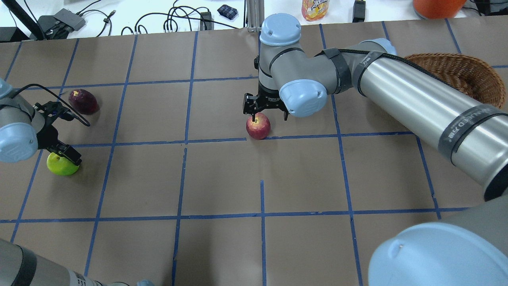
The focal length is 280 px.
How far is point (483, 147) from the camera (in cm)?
29.4
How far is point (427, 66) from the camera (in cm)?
91.7
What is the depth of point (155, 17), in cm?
124.4
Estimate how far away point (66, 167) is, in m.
0.818
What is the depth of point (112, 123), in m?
0.942
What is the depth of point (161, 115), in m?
0.943
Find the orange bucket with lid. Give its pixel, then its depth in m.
(428, 9), 1.109 m
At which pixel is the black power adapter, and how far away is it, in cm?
(359, 6), 117.5 cm
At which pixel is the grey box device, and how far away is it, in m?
(75, 22), 1.228 m
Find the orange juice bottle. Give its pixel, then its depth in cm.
(312, 10), 114.7 cm
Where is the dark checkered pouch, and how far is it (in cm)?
(229, 12), 121.0 cm
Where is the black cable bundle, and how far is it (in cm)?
(205, 17), 118.2 cm
